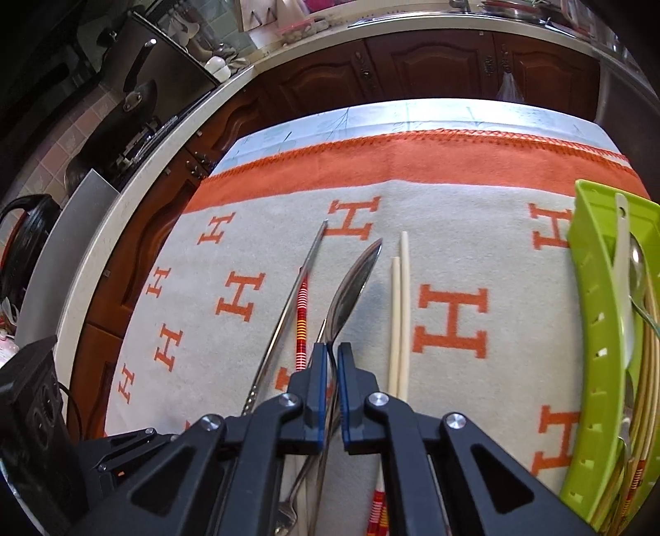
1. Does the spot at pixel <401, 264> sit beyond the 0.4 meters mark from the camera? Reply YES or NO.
NO
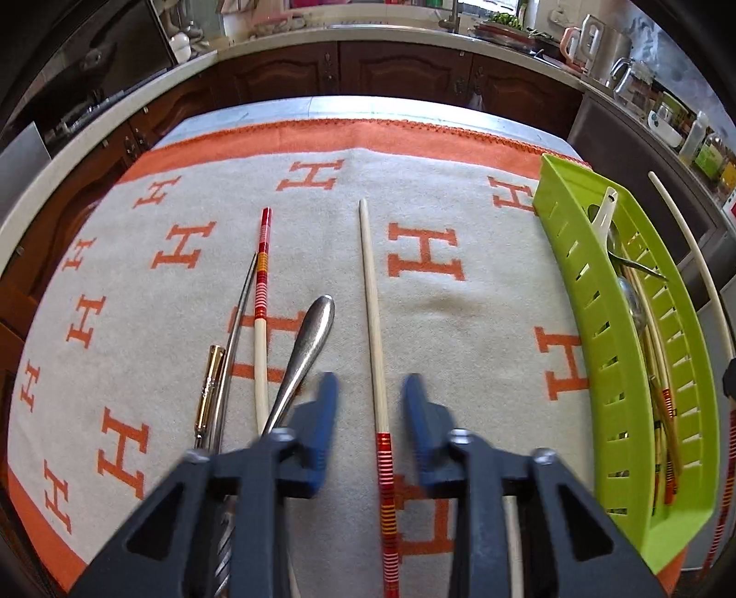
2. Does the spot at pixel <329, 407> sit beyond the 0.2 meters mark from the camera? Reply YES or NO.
NO
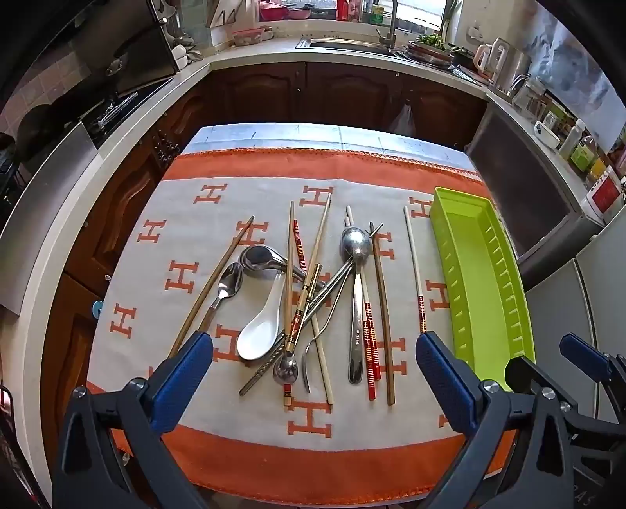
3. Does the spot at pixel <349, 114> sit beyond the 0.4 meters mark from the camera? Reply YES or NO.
YES
